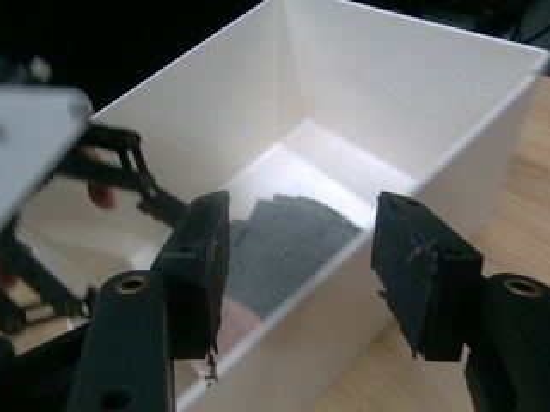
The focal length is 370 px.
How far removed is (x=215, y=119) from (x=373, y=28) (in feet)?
0.488

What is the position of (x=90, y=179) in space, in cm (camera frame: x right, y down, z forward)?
(-8.7, -1.3, 17.4)

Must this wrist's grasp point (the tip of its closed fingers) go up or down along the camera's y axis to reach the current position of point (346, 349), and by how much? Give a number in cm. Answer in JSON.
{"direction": "down", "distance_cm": 8.2}

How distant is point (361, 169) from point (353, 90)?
73mm

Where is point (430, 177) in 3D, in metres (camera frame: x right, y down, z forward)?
(0.068, -0.013, 0.166)

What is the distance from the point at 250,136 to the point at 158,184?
102mm

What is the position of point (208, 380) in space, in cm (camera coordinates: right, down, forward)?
(-2.4, 6.3, 13.4)

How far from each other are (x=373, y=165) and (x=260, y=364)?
24.3 cm

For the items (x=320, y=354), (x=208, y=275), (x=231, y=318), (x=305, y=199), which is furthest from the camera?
(x=305, y=199)

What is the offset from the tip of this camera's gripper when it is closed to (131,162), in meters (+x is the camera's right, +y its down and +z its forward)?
(-0.083, -0.030, 0.085)

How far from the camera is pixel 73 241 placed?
0.993 feet

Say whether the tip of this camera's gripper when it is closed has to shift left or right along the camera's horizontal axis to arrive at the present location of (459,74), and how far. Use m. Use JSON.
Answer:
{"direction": "right", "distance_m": 0.109}

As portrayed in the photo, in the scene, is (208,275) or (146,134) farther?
(146,134)

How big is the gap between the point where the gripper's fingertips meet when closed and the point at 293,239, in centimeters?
19.5

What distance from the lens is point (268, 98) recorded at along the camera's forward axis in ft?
1.191

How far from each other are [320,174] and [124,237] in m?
0.191

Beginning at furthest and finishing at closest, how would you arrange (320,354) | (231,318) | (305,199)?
(305,199) > (231,318) > (320,354)

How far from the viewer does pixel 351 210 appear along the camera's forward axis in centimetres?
33.0

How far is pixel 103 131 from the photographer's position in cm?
17.4

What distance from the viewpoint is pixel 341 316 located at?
19.1cm

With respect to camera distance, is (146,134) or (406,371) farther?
(146,134)

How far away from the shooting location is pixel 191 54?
0.287 m

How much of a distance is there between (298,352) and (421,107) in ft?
0.650

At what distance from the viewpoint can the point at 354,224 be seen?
0.319 metres

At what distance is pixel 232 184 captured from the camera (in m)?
0.376

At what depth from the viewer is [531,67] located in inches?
7.32
